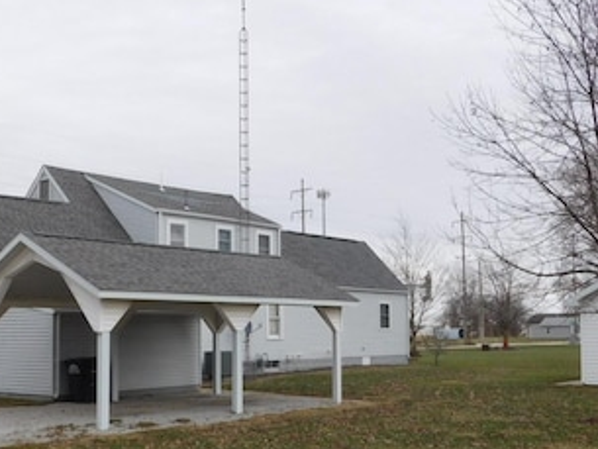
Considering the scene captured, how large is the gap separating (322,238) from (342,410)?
19.2m

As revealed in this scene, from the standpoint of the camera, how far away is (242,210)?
30.1 m

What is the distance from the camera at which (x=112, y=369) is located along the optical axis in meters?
20.4

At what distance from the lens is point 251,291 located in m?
17.3

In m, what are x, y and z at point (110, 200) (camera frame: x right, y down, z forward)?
(-6.20, -0.74, 26.68)

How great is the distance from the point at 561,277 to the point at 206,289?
7370 millimetres

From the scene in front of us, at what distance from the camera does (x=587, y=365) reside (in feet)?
80.0

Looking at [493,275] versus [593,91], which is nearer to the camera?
[593,91]

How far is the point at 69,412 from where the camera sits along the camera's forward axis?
16971 millimetres

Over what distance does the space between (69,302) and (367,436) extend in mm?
8524

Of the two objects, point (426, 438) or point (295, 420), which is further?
point (295, 420)

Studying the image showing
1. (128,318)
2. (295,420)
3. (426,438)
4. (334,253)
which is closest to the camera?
(426,438)

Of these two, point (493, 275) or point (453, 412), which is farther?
point (493, 275)

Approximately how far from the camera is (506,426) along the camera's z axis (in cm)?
1438

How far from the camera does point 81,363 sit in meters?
19.6

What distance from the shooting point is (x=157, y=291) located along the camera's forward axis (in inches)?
590

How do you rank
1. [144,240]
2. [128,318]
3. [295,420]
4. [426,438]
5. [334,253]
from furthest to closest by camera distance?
[334,253] → [144,240] → [128,318] → [295,420] → [426,438]

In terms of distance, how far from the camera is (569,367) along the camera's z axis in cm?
3332

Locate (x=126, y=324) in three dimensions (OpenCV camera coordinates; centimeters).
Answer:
(-449, 263, 2086)

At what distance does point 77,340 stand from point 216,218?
27.9 ft

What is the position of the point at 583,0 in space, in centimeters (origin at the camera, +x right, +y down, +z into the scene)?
(511, -399, 1459)

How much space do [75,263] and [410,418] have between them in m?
7.12

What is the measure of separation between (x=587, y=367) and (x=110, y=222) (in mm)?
15714
